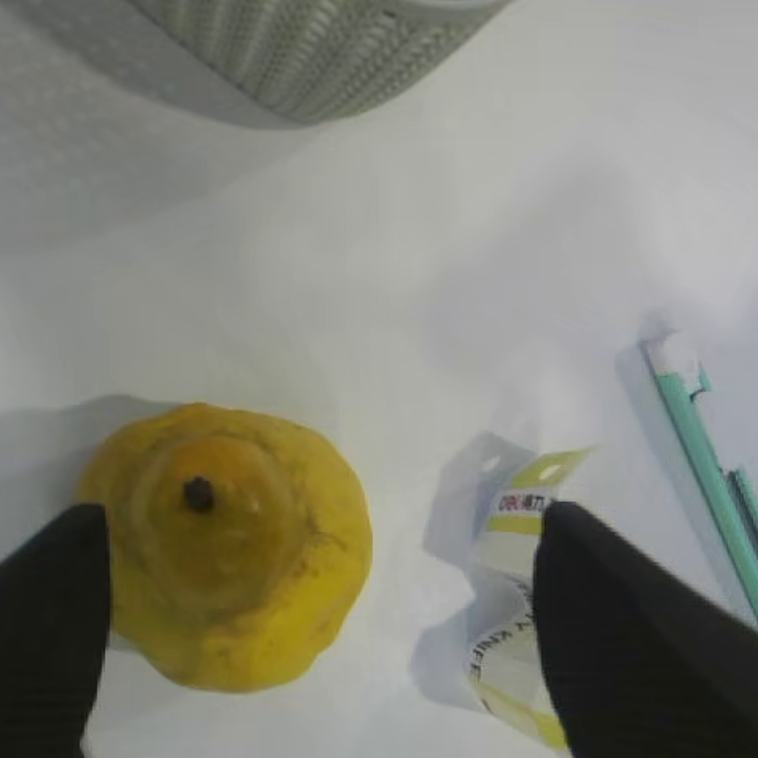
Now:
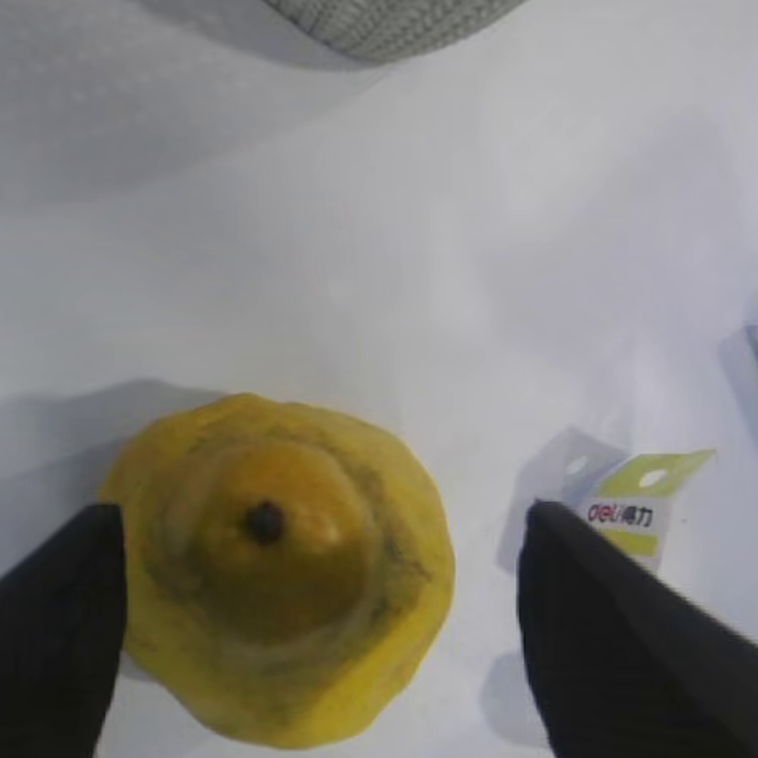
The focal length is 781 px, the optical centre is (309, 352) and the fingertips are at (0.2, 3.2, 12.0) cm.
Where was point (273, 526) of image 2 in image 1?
[205, 497]
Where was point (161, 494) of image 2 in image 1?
[126, 484]
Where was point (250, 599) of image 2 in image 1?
[192, 557]
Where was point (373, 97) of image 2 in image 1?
[310, 153]
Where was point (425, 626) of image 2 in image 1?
[343, 588]
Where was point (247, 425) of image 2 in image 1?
[197, 427]
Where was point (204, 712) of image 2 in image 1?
[165, 664]
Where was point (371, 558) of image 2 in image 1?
[286, 525]
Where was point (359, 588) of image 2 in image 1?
[276, 548]
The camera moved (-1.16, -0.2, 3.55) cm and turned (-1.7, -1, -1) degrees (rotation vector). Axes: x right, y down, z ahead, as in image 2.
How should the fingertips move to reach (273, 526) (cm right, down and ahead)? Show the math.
In image 1: (205, 497)
Lens distortion: small
With the camera's turn undone = (205, 497) rotated by (1.7, 1, 1) degrees = (217, 471)
Parallax in x = 217 - 273 = -56 px
Pixels from centre = 217 - 309 = -92 px
Depth = (focal length * move right - pixels from centre * move ahead) / parallax = (781 * (-1.16) - (-92) * 3.55) / (-56) = (-905.96 - (-326.6)) / (-56) = -579.36 / (-56) = 10.3 cm
Right of the camera = (x - centre x) * depth / focal length = (273 - 309) * 10.3 / 781 = -0.5 cm
Down from the camera = (y - centre y) * depth / focal length = (526 - 352) * 10.3 / 781 = 2.3 cm
Offset = (right, down, depth) - fingertips = (-0.5, 2.3, 10.3) - (0.2, 3.2, 12.0) = (-0.7, -0.9, -1.7) cm
Between the fingers? maybe
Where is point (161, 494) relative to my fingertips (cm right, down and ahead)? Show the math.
In image 1: (126, 484)
Lens distortion: small
With the camera's turn undone = (126, 484) rotated by (1.7, 1, 1) degrees = (139, 457)
Parallax in y = 457 - 494 = -37 px
Pixels from centre = 457 - 352 = 105 px
Depth = (focal length * move down - pixels from centre * move ahead) / parallax = (781 * (-0.2) - 105 * 3.55) / (-37) = (-156.2 - 372.75) / (-37) = -528.95 / (-37) = 14.3 cm
Right of the camera = (x - centre x) * depth / focal length = (161 - 309) * 14.3 / 781 = -2.7 cm
Down from the camera = (y - centre y) * depth / focal length = (494 - 352) * 14.3 / 781 = 2.6 cm
Offset = (right, down, depth) - fingertips = (-2.7, 2.6, 14.3) - (0.2, 3.2, 12.0) = (-2.9, -0.6, 2.3) cm
Between the fingers? no
